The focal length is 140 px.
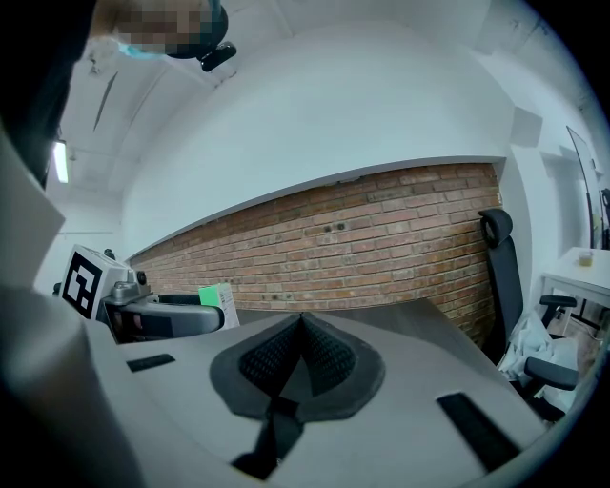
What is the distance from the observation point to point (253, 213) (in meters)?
0.899

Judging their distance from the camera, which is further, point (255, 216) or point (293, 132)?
point (255, 216)

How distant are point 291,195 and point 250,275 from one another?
23.04 inches

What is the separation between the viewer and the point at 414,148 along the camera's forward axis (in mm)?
488

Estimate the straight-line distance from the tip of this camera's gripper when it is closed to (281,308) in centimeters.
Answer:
85.3

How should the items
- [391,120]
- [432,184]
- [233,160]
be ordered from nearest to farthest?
[391,120] → [432,184] → [233,160]

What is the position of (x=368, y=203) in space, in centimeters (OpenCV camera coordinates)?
(33.2, -19.5, 69.4)

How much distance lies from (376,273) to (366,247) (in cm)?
14.6

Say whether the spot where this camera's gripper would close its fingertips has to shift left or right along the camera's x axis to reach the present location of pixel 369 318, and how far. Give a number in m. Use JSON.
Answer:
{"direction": "right", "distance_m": 0.313}

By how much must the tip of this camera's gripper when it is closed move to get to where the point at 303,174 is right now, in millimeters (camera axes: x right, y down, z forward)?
(5, -367, 539)

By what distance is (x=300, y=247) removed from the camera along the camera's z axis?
0.811 metres

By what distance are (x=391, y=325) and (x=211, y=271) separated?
1.252m

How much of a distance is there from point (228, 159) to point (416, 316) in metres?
1.320

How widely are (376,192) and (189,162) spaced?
1.407 m

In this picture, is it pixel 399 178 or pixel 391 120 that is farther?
pixel 399 178

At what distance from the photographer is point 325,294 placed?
77.5cm

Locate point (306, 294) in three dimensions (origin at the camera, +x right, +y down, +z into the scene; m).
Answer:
(0.015, 0.312, 0.809)

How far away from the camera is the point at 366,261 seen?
2.317ft

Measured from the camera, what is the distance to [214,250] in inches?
40.20

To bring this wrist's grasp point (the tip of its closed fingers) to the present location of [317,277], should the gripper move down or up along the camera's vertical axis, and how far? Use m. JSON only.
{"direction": "down", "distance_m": 0.150}

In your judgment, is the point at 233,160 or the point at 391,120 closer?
the point at 391,120

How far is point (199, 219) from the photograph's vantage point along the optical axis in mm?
877

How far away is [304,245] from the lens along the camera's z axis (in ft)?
2.638

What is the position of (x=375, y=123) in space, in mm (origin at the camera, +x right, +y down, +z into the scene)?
(337, -559, 529)

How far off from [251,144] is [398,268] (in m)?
1.068

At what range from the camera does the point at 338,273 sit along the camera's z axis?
751 mm

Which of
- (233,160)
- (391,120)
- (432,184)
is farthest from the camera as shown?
(233,160)
